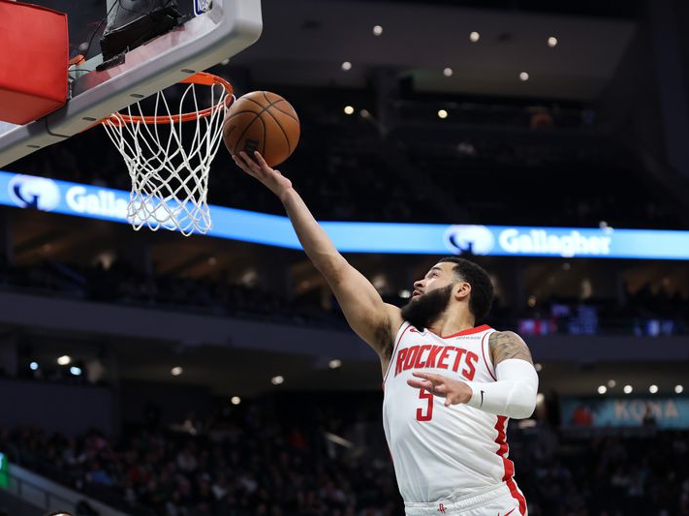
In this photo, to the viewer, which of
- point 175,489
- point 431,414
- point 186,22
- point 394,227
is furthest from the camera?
point 394,227

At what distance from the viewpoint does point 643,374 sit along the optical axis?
198 ft

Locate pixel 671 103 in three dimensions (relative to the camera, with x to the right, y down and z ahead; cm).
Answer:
(976, -463, 6872)

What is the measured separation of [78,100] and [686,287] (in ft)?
195

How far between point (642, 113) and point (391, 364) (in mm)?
62789

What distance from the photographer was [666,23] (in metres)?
68.2

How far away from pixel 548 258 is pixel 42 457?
2970 cm

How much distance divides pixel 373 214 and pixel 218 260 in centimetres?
415

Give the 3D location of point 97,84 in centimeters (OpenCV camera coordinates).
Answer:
(-110, -77, 1024)

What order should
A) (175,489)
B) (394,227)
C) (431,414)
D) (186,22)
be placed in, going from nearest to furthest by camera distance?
(431,414)
(186,22)
(175,489)
(394,227)

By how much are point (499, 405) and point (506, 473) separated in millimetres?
982

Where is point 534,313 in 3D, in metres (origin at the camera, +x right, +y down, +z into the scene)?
(4.69, 1.36, 56.78)

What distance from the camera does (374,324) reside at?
8698 mm

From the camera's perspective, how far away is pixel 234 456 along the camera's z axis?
136ft

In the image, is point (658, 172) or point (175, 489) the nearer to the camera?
point (175, 489)

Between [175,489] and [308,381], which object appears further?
[308,381]

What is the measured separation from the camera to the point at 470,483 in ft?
26.4

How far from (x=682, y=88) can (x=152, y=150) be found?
56.0 metres

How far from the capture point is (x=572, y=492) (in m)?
44.8

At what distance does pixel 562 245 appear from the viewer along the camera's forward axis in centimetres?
5994

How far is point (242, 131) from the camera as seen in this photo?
31.8 feet

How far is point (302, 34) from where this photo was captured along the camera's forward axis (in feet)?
214

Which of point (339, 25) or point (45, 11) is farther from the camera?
point (339, 25)
